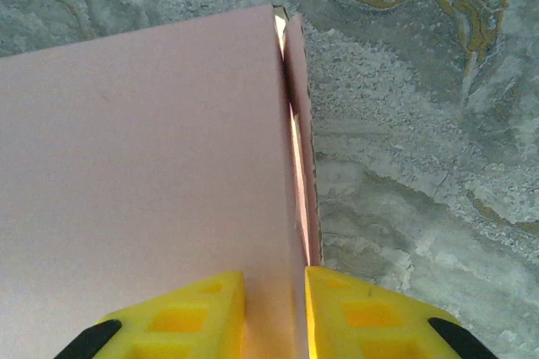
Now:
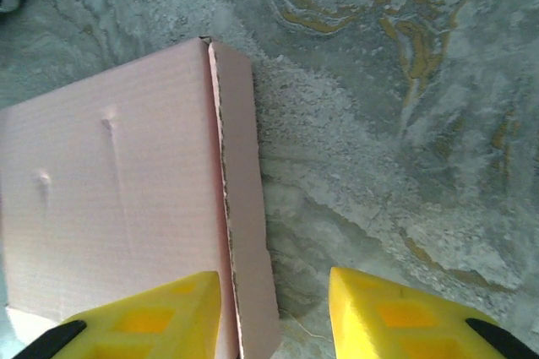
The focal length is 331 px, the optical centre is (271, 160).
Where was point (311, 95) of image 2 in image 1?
[368, 68]
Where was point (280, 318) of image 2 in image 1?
hidden
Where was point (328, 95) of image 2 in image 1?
[387, 67]
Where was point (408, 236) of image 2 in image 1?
[475, 197]
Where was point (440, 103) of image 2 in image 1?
[498, 73]
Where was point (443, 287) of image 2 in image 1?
[511, 241]
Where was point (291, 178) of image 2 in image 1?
[349, 153]
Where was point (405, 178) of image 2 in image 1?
[470, 143]
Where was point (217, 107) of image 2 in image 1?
moved
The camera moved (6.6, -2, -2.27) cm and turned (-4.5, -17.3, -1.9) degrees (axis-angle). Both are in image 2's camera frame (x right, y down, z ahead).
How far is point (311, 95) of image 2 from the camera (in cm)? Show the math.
Match in image 1: (368, 68)
Lens distortion: small
With the camera's turn undone = (368, 68) rotated by (4.5, 17.3, 1.9) degrees = (500, 28)
Disparity in x = 500 - 311 = 189 px
Pixels from centre = 500 - 271 = 229 px
Depth = (focal length * move right - pixels from centre * move ahead) / disparity = (331 * 6.6 - 229 * (-2.27)) / 189 = (2184.6 - (-519.83)) / 189 = 2704.43 / 189 = 14.3 cm
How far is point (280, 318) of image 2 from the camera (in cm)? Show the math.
Match in image 1: hidden, so can't triangulate
Depth ≈ 15.7 cm
